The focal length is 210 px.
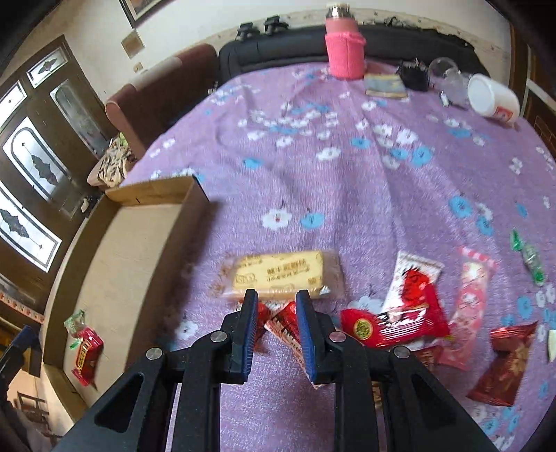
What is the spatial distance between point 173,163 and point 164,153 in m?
0.056

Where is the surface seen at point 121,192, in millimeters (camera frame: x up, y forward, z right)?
(69, 249, -224)

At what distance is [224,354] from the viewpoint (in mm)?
73

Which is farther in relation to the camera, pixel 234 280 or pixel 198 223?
pixel 198 223

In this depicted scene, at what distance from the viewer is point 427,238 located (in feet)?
0.470

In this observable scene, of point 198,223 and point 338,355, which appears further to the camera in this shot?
point 198,223

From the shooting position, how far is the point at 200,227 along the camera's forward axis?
0.211 m

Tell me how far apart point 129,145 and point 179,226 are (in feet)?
4.473

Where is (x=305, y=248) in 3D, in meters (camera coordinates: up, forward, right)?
(-0.006, 0.168, 0.024)

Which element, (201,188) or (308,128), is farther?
(308,128)

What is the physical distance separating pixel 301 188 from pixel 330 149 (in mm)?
65

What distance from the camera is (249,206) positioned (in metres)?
0.207

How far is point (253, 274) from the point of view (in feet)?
0.516

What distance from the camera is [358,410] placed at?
4.1 cm

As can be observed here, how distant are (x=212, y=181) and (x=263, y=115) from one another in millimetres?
159

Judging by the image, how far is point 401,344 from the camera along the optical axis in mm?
100

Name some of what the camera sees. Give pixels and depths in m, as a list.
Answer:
- red packet (283, 322): 0.129 m

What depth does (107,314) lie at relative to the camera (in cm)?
17.9
